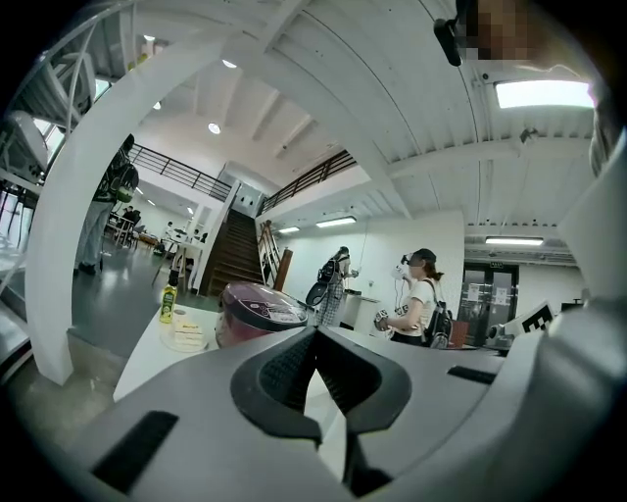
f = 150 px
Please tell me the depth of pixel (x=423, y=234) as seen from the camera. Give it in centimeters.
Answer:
Its depth is about 232.3 cm.
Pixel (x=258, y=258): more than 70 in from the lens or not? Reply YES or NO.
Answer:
YES
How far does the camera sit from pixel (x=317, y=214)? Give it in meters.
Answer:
It's roughly 4.043 m from the lens.
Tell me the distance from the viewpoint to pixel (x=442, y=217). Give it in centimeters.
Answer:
212.1 cm from the camera.
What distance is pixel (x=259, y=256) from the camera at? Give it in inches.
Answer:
It's about 166.0 in away.
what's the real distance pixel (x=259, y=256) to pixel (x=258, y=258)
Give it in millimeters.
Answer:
It's about 108 mm.
